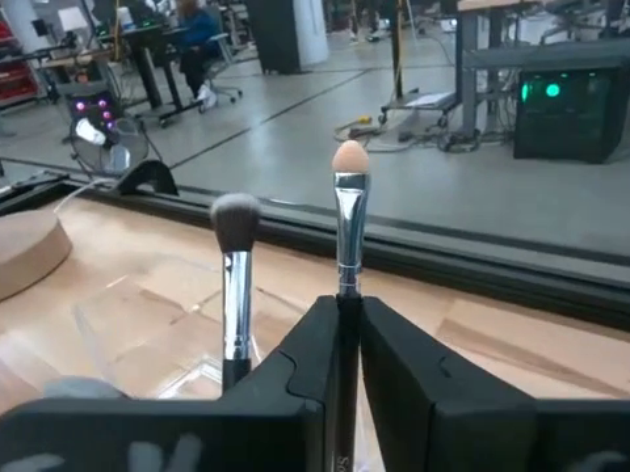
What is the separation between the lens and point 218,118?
4.38 meters

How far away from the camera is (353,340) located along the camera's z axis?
101mm

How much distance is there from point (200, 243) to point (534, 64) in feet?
8.09

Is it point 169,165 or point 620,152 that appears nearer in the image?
point 620,152

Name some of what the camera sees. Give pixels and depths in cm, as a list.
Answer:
- pale-tipped brush [348,224]: 10.4 cm
- dark-tipped brush [235,268]: 17.8 cm

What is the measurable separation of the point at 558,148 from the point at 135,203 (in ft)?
8.10

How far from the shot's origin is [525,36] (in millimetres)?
2464

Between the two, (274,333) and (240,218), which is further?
(274,333)

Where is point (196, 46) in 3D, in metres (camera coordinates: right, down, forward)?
(-1.251, -1.994, 4.447)

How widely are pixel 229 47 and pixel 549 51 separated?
3.90m

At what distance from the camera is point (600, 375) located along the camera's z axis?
21.3 cm

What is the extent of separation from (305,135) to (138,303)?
328.8 centimetres

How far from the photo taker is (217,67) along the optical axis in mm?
4941

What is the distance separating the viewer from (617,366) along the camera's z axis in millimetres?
216

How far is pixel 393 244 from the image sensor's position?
31.8cm

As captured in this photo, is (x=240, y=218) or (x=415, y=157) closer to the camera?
(x=240, y=218)

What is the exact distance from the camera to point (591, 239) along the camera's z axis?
175.0 centimetres

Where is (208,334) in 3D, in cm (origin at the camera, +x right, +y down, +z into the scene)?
(-7.2, 6.7, 28.6)
